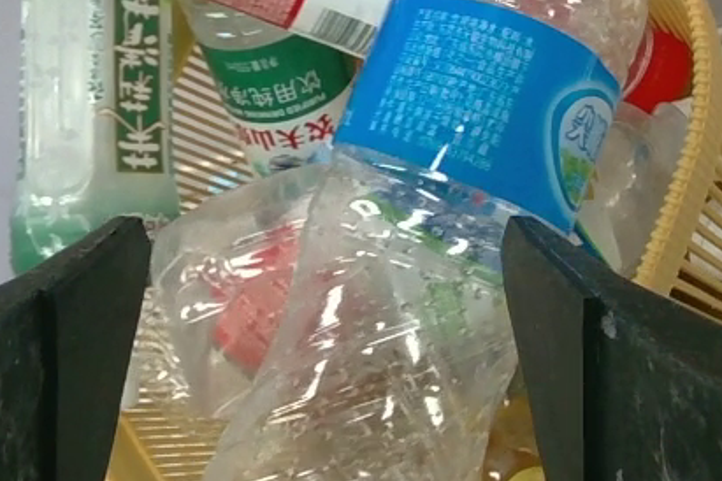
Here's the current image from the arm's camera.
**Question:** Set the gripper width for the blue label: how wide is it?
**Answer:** ~4 centimetres

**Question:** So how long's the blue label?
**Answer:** ~6 centimetres

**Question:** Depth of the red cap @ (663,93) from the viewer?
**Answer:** ~23 centimetres

